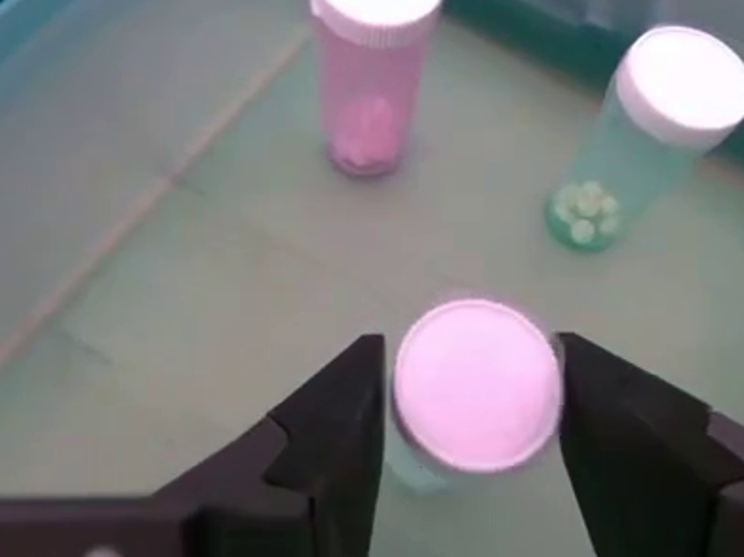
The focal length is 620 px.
Operator: Would you be wrong to say the small bottle @ 678,99 is in neither the centre nor the left of the picture?
Robot: No
Operator: After a pan to centre the small bottle @ 678,99 that goes twice as far as needed, on which side of centre does the small bottle @ 678,99 end up, right or left?
Robot: Left
